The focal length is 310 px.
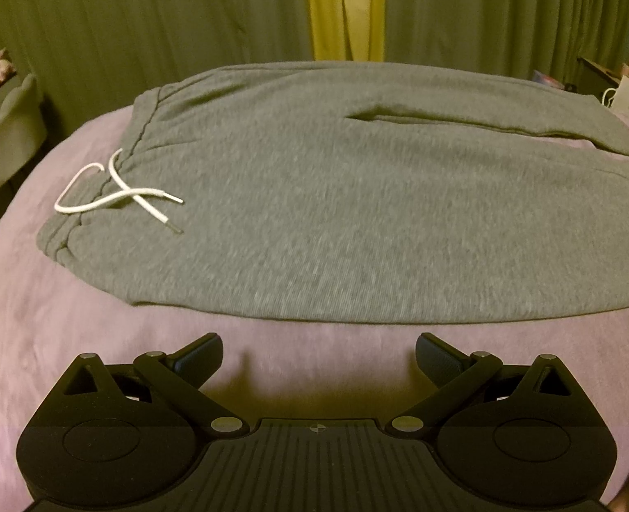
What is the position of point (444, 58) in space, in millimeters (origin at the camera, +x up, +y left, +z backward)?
(836, -538, -1016)

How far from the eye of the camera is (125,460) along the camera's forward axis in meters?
0.042

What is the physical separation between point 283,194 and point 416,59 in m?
1.178

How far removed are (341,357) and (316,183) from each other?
0.154 meters

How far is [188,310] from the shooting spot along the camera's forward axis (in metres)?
0.209

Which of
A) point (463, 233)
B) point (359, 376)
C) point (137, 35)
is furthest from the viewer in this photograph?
point (137, 35)

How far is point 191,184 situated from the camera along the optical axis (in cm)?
28.6

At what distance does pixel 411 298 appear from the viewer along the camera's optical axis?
0.196m

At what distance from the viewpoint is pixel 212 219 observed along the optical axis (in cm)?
25.5

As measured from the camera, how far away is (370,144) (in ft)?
0.968

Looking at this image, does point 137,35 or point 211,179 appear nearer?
point 211,179

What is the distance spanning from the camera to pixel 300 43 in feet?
3.300

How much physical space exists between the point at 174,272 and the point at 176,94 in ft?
1.202

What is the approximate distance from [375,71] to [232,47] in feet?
3.103

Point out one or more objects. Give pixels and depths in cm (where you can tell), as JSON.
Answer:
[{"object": "white drawstring", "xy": [129, 193], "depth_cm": 26.9}, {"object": "bed", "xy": [49, 318]}, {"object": "elastic waistband", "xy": [66, 236], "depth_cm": 25.1}, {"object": "pale chair", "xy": [12, 129]}]

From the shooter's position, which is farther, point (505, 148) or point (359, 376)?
point (505, 148)

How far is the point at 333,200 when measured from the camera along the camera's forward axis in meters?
0.255

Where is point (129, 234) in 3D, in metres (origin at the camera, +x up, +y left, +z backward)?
(0.021, 0.176, -0.254)
